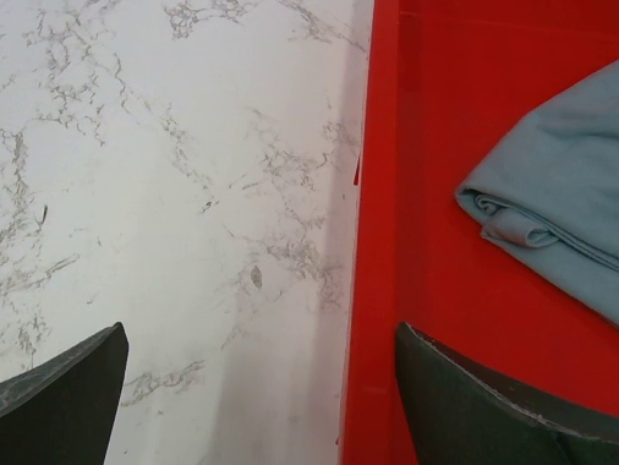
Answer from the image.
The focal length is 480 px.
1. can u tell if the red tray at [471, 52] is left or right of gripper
Right, I think.
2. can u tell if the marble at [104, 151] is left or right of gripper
Left, I think.
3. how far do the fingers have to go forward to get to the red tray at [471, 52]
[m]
0.275 m more.
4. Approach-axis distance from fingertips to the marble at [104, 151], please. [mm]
Something like 170 mm.
